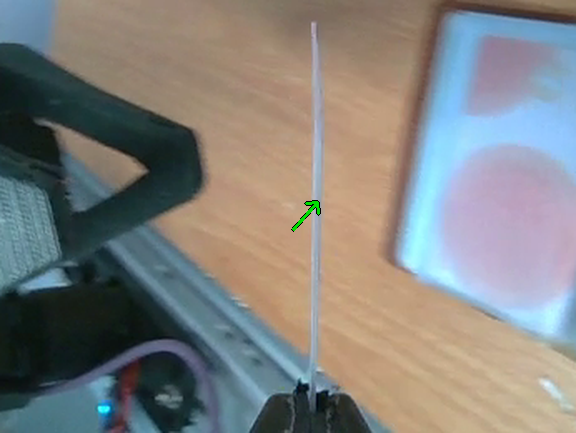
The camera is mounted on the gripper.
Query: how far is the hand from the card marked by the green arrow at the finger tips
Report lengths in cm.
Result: 20.3
